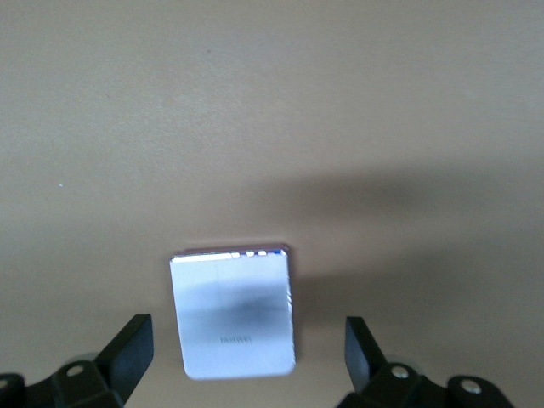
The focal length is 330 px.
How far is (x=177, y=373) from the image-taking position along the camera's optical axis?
0.233 metres

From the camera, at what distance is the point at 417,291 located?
214 mm

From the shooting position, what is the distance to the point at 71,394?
95mm

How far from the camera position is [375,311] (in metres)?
0.218

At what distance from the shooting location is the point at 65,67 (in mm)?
204

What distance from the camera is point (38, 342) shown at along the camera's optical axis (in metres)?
0.235

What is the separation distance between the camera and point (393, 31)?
190 mm

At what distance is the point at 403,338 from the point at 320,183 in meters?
0.120

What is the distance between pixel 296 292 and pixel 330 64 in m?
0.145

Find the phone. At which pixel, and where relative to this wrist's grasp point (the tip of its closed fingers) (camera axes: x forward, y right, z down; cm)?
[234,311], offset (4.2, -1.4, 0.7)

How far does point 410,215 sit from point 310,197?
6.4cm

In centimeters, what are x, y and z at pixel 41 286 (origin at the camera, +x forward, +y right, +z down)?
(22.8, -16.3, 5.7)

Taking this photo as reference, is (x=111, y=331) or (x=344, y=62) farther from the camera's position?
(x=111, y=331)

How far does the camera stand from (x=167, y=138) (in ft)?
0.681

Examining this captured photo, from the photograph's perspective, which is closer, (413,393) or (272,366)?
(413,393)

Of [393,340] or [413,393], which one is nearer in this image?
[413,393]

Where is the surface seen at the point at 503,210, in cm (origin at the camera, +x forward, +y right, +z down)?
(20.3, 14.3, 0.3)

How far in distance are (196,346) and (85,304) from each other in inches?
3.42
